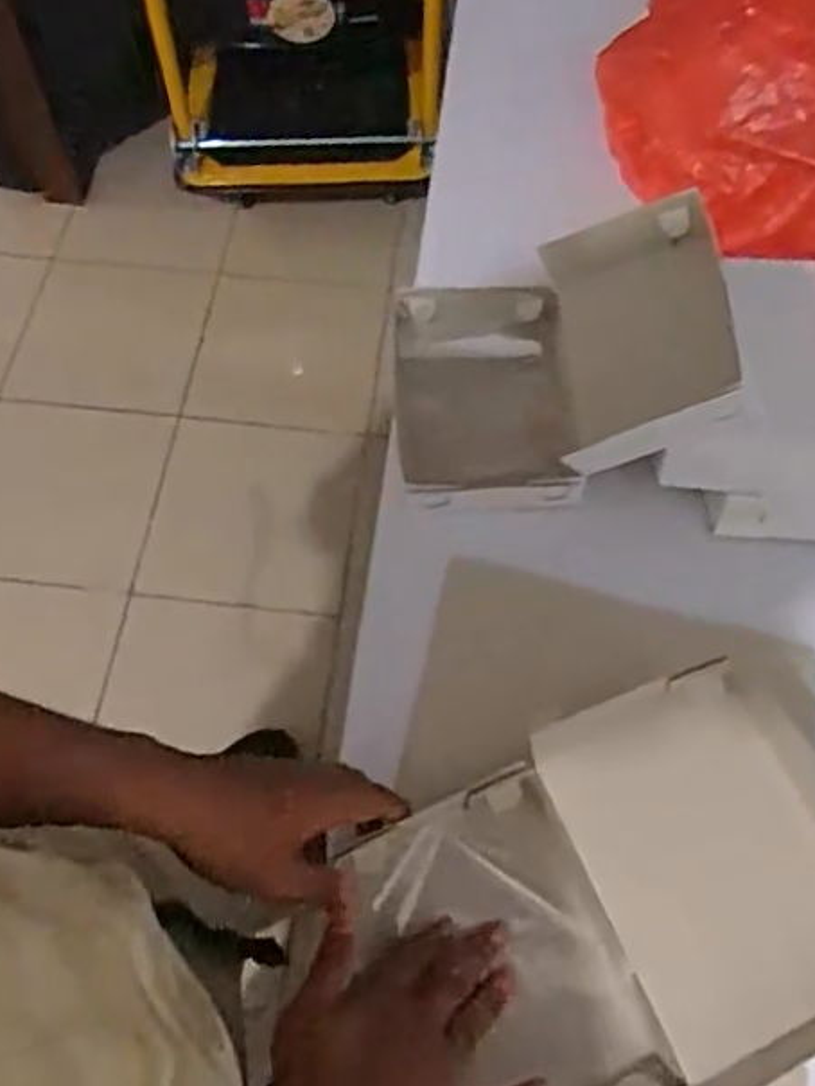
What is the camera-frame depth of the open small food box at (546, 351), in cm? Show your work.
Opposite edges: (392, 430), (731, 309)
True size across the line of sight ~ 24.5 cm
Size in pixels = sqrt((731 - 392)**2 + (430 - 309)**2) = 360 px
Focal length ~ 1010 px
Distance = focal length * true size / size in pixels = 1010 * 24.5 / 360 = 68.7 cm
